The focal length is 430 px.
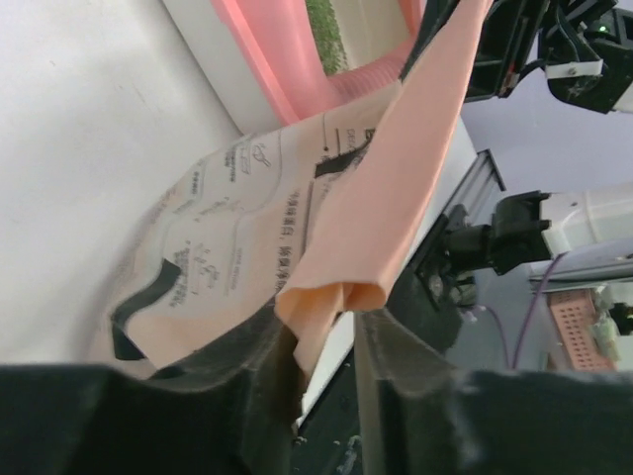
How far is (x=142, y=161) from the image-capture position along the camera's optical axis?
0.32 metres

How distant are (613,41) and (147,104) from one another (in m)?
0.35

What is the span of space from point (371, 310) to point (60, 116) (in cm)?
26.7

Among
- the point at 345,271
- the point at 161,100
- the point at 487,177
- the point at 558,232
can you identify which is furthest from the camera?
the point at 487,177

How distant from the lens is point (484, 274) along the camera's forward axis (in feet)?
2.32

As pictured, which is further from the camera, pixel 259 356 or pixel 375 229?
pixel 375 229

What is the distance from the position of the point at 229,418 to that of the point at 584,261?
931 millimetres

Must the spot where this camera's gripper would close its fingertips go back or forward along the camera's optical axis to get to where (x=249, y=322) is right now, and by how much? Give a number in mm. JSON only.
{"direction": "back", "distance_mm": 43}

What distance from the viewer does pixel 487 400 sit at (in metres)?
0.03

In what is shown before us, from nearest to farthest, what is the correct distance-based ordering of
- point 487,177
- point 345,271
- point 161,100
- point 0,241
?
point 345,271, point 0,241, point 161,100, point 487,177

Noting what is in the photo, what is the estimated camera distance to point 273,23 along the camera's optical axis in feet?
1.01

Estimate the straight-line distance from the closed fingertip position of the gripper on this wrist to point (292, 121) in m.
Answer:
0.20

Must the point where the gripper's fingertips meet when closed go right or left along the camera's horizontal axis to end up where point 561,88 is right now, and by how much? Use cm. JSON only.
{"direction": "right", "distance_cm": 19.3}

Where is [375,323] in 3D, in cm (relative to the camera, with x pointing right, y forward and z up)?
(1.4, 10.3, -2.1)

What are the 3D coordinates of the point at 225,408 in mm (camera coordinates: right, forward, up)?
(-13, 61, -24)

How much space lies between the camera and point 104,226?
0.952 ft

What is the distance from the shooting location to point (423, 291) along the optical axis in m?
0.55

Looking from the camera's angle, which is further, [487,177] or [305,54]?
[487,177]

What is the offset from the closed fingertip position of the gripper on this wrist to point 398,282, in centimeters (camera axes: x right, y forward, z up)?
(9.5, 36.8, -3.7)

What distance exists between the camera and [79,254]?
276mm

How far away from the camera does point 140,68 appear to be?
332mm

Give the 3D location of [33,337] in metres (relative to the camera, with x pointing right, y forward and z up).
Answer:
(-0.160, 0.250, -0.057)

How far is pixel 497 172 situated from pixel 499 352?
1.160 ft

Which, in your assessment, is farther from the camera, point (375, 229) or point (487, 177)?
point (487, 177)

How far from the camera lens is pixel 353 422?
1.363 ft

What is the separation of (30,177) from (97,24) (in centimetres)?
12.7

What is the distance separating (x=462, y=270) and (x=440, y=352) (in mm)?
124
